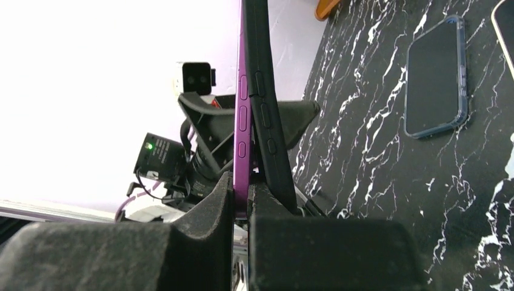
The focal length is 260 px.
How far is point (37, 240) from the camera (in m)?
0.03
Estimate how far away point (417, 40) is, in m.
0.37
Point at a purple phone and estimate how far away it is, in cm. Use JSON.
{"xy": [243, 111], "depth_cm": 12.2}
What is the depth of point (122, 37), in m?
0.70
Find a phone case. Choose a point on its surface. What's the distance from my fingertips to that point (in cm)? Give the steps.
Where the fingertips would meet: at (243, 179), depth ≈ 14.9 cm
Phone case: at (267, 121), depth ≈ 12.1 cm
Forward = object depth - fingertip depth = 12.1 - 14.9 = -2.8 cm
Right of the fingertips ≈ 1.2 cm
Down from the fingertips ≈ -3.0 cm
Straight-line distance = sqrt(forward^2 + right^2 + down^2) = sqrt((-2.8)^2 + 1.2^2 + (-3.0)^2) = 4.3 cm
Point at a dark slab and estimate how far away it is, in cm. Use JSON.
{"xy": [433, 183], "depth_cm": 30.0}
